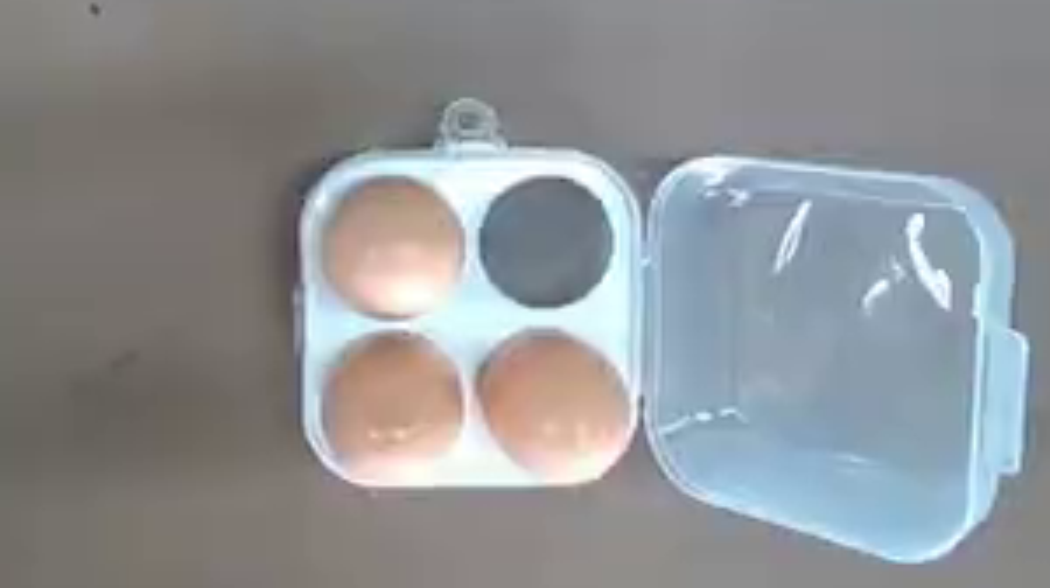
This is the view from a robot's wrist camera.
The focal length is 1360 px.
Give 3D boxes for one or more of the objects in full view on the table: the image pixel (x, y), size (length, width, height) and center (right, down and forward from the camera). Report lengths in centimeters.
- clear plastic tray: [834, 355]; [18.1, 10.4, 11.1]; [2.6, 0.8, 39.0] cm
- clear plastic egg carton: [470, 162]; [11.0, 10.0, 4.2]; [-1.7, -0.1, 41.8] cm

